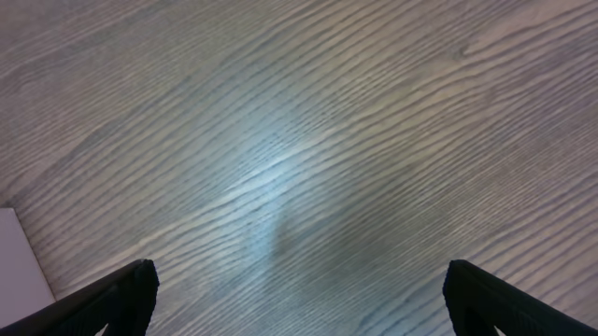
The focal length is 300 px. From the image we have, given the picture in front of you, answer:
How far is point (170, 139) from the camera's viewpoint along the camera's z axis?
0.297m

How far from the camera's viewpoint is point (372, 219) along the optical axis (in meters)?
0.283

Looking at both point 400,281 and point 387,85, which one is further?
point 387,85

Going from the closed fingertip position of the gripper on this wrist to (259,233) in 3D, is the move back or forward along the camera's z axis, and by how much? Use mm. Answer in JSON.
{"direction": "forward", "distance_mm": 190}

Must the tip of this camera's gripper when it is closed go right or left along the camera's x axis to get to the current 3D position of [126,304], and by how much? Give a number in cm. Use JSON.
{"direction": "left", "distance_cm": 4.5}

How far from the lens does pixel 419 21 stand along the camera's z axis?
0.992 ft

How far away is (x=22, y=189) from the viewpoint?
29.6 cm

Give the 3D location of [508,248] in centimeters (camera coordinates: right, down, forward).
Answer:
(19.6, 7.6, 27.7)

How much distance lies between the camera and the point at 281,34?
30.5cm

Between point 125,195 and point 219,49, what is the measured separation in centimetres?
17.1

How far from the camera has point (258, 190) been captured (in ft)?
0.948

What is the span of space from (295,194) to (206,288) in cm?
12.0

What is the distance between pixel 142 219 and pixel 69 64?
0.179 m

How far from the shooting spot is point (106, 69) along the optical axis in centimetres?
30.6

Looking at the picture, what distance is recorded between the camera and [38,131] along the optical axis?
0.302 meters

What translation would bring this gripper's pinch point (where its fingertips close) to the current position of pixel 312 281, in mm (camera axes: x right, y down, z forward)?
(15, 71, 184)

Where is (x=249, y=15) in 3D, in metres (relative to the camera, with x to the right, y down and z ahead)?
(-0.047, -0.155, 0.308)

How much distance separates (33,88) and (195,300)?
0.888 ft

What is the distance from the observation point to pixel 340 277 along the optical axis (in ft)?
0.913

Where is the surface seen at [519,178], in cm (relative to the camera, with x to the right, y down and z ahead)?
(21.1, 1.1, 28.3)

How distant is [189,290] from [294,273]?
0.328 ft

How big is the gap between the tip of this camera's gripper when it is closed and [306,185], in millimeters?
195

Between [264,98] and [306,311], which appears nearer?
[306,311]

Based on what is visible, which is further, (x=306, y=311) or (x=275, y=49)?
(x=275, y=49)

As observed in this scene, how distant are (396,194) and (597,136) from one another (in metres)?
0.199
